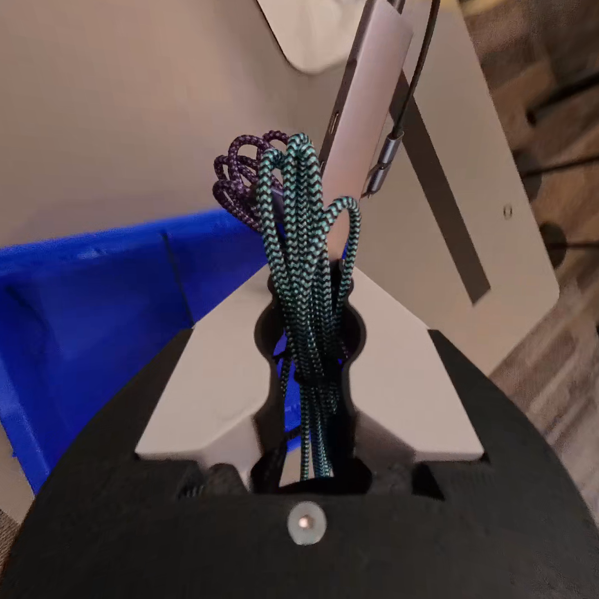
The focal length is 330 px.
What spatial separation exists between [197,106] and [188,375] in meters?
0.343

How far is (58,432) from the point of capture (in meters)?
0.297

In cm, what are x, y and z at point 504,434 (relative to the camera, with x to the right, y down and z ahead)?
(4.2, 2.7, 6.5)

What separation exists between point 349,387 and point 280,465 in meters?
0.128

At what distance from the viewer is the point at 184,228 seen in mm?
263

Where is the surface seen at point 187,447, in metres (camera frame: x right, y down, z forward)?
(-0.021, 0.029, 0.065)

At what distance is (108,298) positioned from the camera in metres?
0.317

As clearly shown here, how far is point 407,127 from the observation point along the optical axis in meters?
0.431

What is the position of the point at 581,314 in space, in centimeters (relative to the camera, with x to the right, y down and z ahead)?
(156.9, 8.4, 177.2)

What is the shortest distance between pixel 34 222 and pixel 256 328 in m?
0.305

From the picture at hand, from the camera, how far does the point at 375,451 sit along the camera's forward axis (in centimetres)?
7.0

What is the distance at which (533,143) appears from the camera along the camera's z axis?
4.979ft

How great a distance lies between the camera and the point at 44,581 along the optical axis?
0.048 metres

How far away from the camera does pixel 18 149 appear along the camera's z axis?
0.941 ft

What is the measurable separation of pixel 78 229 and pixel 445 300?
45.5 centimetres

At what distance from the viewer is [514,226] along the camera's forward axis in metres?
0.522

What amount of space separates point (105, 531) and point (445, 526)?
5.2 cm
